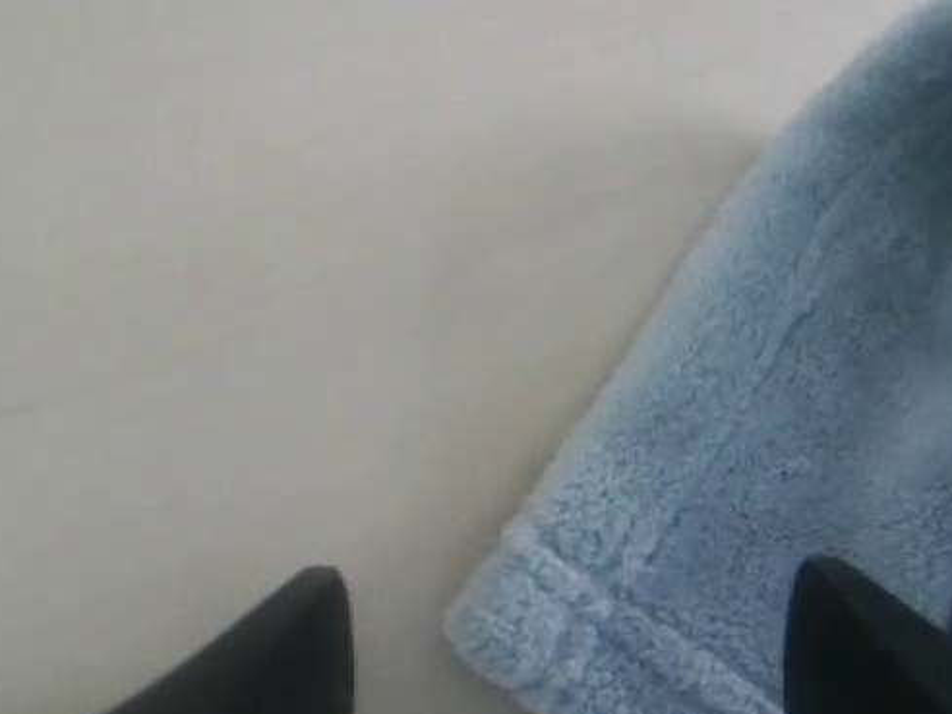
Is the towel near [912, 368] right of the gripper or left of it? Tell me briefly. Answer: From what I can see, right.
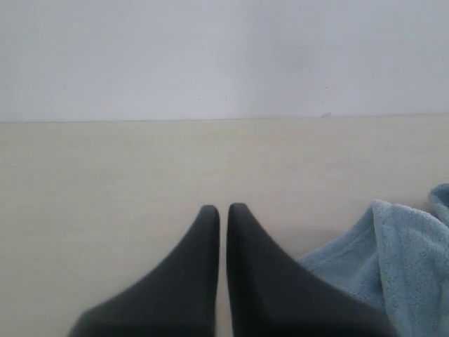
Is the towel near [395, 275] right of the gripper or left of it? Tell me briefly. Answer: From what I can see, right.
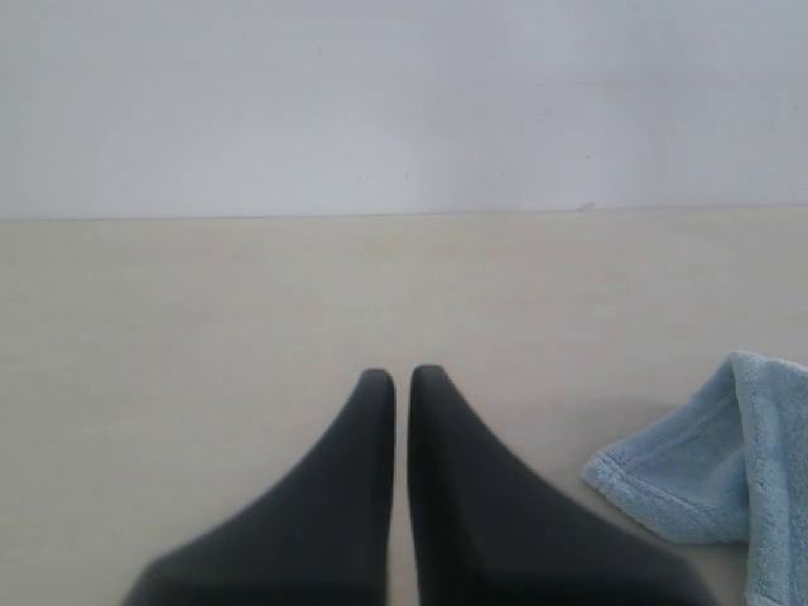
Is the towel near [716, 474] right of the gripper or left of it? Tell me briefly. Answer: From what I can see, right.
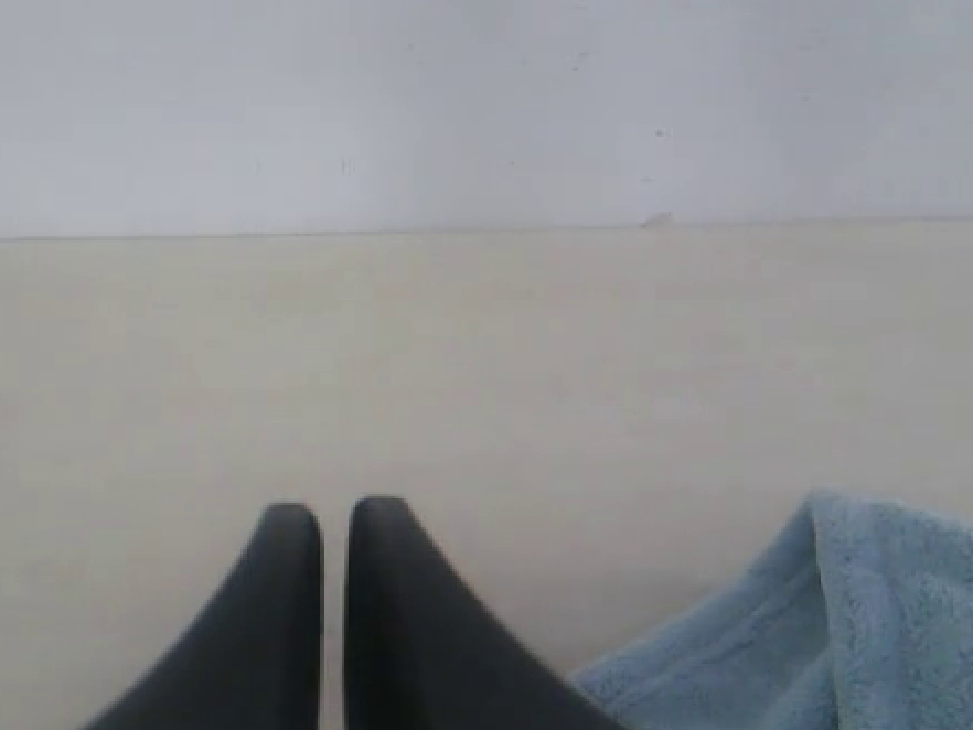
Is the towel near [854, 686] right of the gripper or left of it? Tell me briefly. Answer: From what I can see, right.
